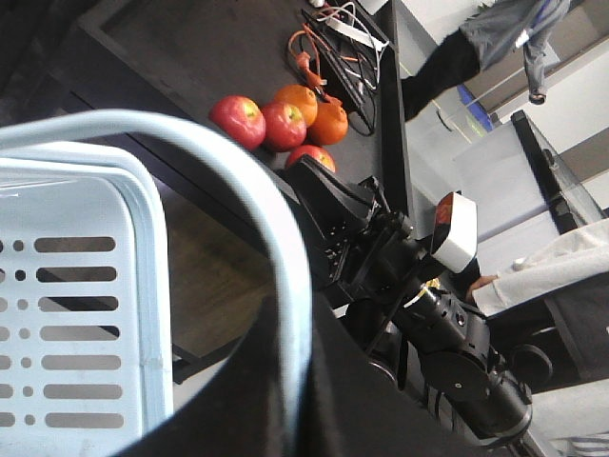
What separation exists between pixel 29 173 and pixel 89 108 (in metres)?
0.46

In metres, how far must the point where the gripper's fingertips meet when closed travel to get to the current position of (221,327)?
0.91

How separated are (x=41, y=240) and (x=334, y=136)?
2.273ft

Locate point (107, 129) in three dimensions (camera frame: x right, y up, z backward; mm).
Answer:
(-53, 22, -135)

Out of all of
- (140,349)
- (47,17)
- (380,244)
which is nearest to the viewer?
(140,349)

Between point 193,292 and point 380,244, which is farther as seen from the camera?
point 193,292

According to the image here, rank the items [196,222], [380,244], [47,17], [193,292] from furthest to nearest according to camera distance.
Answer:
1. [193,292]
2. [196,222]
3. [47,17]
4. [380,244]

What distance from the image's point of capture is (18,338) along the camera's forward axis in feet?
0.91

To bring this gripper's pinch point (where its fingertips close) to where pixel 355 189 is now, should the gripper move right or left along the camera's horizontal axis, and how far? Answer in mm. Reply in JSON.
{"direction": "right", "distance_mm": 54}

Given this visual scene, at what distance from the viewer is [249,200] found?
3.67 inches

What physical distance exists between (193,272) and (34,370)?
58.9 cm

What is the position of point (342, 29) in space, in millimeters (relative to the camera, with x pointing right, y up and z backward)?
(142, 501, -1347)

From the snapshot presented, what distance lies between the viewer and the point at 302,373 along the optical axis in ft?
0.31

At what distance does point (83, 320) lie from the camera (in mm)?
273

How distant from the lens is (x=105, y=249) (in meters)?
0.27

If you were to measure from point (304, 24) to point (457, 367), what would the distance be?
3.361ft

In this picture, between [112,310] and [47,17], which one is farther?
[47,17]

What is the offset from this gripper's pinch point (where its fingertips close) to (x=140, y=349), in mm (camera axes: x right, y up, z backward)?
(-89, -54, -154)

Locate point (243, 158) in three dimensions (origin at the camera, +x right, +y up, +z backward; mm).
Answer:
(-11, 10, -101)

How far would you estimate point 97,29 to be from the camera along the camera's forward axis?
1.987 ft

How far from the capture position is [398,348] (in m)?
0.43

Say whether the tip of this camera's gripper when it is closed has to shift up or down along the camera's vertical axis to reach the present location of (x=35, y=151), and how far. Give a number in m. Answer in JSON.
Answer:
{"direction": "up", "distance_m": 0.055}

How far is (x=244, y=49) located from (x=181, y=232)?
15.48 inches

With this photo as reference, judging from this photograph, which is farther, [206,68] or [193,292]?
[193,292]

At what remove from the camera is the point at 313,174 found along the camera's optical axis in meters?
0.38

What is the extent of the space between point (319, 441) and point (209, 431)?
0.02m

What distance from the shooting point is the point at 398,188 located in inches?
40.97
